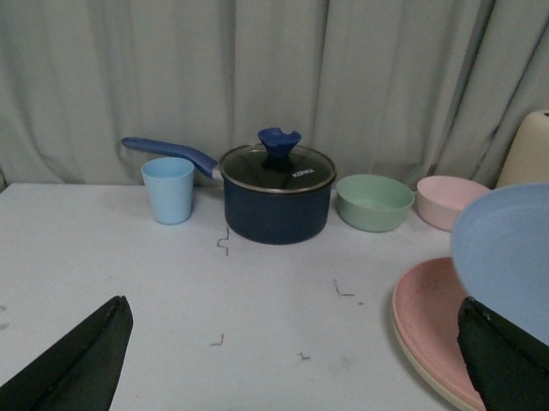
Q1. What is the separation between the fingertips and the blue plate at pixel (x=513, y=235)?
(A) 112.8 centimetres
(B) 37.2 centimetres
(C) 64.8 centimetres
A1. B

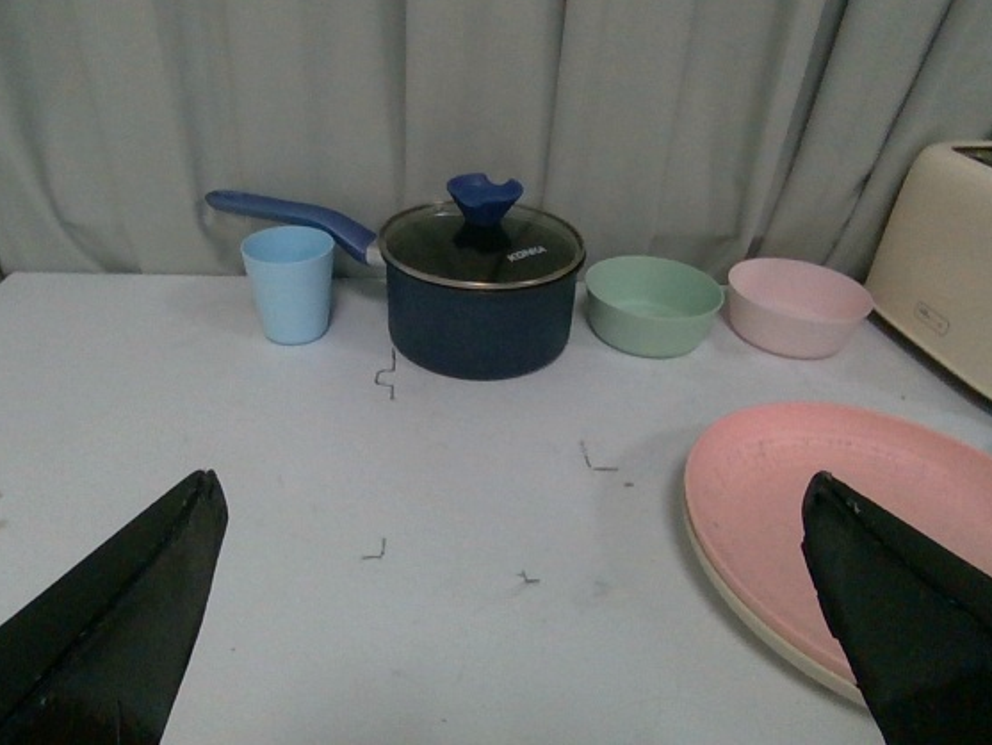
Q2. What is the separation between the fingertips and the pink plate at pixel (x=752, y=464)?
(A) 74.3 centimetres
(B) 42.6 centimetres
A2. B

